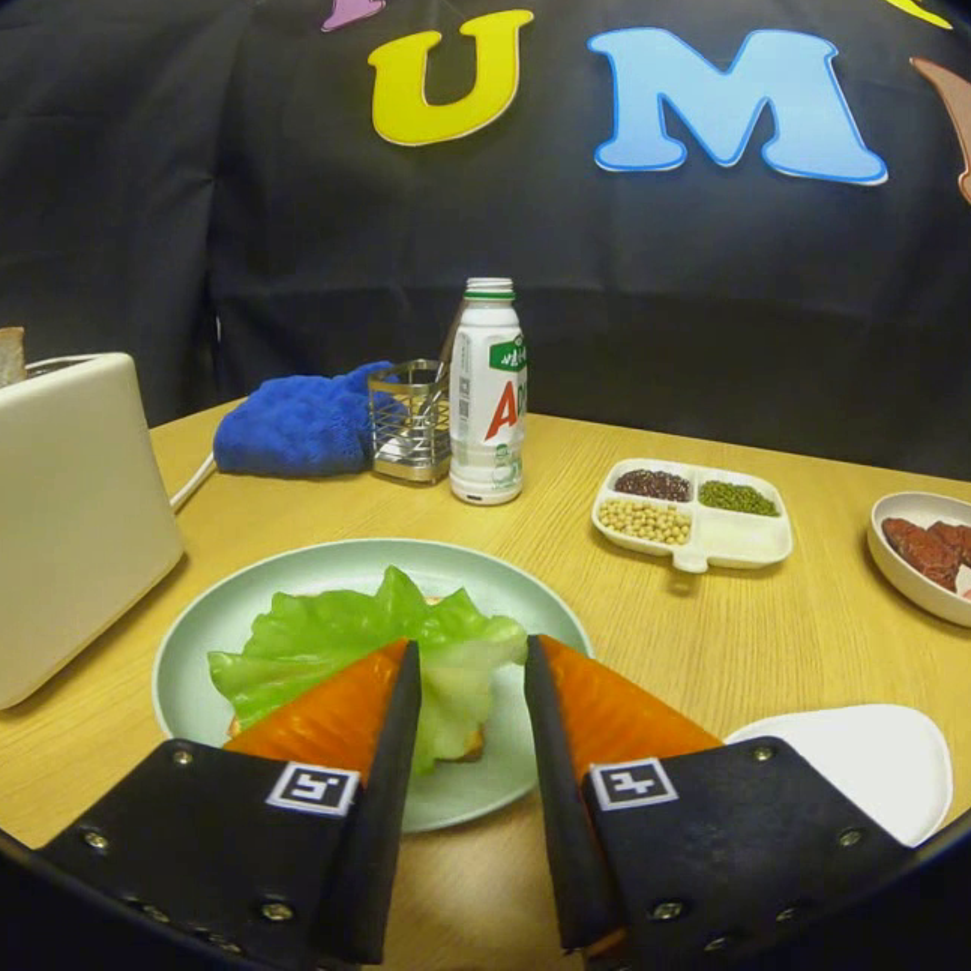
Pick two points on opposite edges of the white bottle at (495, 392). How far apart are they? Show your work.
Real size ≈ 6.2 cm
Edge pixels: (447, 392), (526, 392)
Apparent size = 526 − 447 = 79 px
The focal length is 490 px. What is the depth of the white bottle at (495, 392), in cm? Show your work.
Distance = focal length × real size ÷ apparent size = 490 × 6.2 ÷ 79 = 38.5 cm
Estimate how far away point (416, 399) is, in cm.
41.8
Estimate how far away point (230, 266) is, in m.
0.847
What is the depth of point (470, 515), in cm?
38.9
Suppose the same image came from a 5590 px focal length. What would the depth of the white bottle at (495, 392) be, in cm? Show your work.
Distance = focal length × real size ÷ apparent size = 5590 × 6.2 ÷ 79 = 438.7 cm
